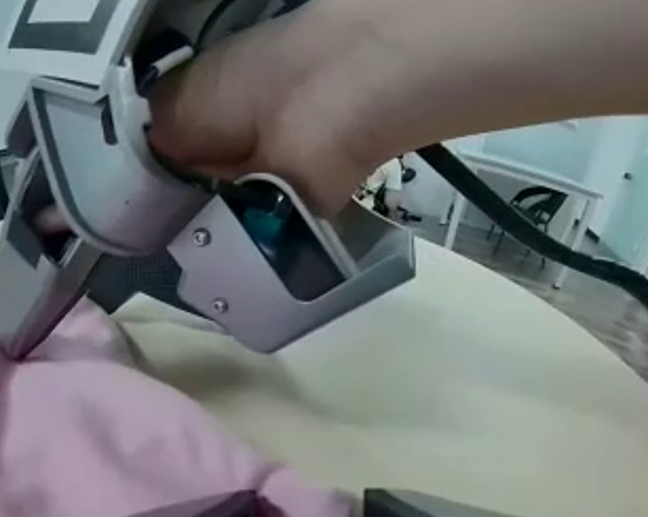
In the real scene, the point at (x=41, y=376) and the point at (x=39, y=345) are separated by 0.025 m, point to point.
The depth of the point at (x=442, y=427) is 0.131 m.
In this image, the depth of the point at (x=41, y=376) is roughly 0.109 m.
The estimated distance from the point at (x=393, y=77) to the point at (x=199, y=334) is 0.160 m.
